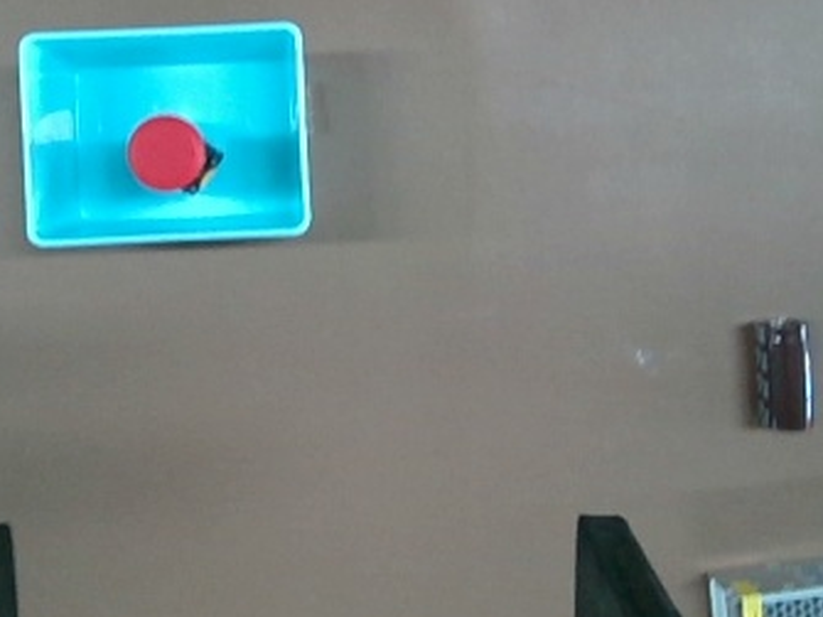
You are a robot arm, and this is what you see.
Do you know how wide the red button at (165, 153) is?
39 mm

